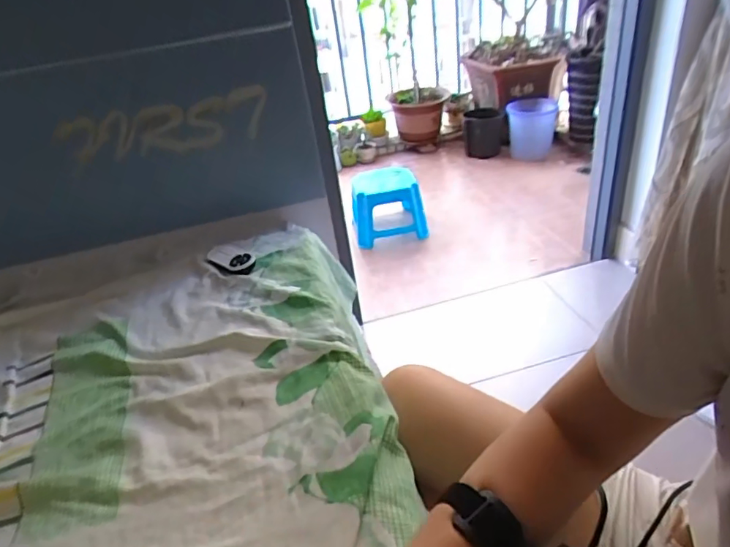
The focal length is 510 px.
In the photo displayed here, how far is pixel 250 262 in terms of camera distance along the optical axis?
0.777 metres

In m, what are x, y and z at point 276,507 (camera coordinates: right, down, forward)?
(-0.079, 0.209, 0.457)

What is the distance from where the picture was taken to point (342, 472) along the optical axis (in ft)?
1.548

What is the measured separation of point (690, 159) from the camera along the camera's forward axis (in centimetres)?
113.1

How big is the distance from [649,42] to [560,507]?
1.215 m

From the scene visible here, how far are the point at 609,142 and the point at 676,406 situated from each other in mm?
1234

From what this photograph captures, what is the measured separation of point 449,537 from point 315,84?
916 millimetres

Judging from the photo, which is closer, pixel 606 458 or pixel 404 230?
pixel 606 458

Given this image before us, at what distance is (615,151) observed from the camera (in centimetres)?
137.0

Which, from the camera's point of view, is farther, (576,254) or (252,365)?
(576,254)

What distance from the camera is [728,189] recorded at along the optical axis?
0.269 m

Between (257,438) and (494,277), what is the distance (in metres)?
1.090

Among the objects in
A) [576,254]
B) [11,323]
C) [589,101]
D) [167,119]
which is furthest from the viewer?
[589,101]

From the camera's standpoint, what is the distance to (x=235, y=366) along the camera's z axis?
607 millimetres

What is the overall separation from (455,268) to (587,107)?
903mm

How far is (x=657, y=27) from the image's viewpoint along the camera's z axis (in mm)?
1165

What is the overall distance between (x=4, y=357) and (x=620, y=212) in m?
1.375

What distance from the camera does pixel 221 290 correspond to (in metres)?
0.749

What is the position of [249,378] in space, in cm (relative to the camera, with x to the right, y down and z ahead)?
(-13.2, 12.0, 58.5)

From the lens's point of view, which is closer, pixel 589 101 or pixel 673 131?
pixel 673 131

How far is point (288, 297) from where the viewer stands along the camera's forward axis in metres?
0.710

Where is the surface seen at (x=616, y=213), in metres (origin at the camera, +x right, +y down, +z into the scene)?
(0.690, -0.164, 1.402)

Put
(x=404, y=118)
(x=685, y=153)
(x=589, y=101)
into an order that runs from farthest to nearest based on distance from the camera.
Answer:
(x=404, y=118) > (x=589, y=101) > (x=685, y=153)
